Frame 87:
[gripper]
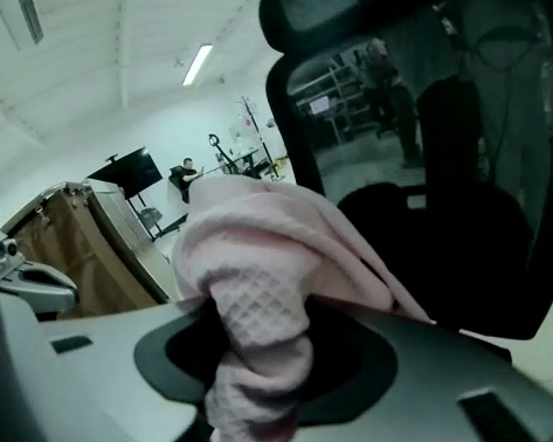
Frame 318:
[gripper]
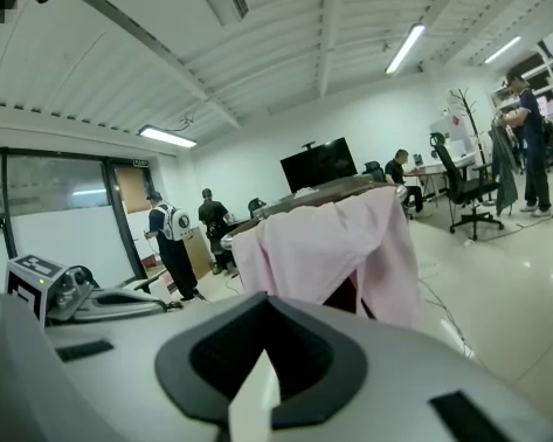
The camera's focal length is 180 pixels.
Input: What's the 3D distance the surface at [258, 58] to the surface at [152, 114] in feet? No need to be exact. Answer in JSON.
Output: {"answer_ft": 6}
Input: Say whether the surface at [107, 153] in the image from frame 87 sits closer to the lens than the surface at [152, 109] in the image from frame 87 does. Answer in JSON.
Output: {"answer": true}
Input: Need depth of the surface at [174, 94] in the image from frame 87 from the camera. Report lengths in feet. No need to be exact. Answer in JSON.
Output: {"answer_ft": 10}
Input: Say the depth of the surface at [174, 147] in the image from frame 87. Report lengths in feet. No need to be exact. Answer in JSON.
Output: {"answer_ft": 11}
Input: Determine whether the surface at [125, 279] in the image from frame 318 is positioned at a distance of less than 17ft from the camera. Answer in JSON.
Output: {"answer": true}
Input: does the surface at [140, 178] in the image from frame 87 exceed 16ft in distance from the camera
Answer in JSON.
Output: {"answer": false}
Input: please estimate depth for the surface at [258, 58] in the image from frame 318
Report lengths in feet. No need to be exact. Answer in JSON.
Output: {"answer_ft": 6}
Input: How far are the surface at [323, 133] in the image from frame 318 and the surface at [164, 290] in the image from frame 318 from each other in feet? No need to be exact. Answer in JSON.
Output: {"answer_ft": 12}
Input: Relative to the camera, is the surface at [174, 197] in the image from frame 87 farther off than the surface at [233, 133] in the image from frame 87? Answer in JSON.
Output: {"answer": false}
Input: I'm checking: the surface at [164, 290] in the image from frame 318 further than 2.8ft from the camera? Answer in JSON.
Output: {"answer": true}
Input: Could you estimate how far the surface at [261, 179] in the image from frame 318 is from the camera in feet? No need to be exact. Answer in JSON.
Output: {"answer_ft": 11}
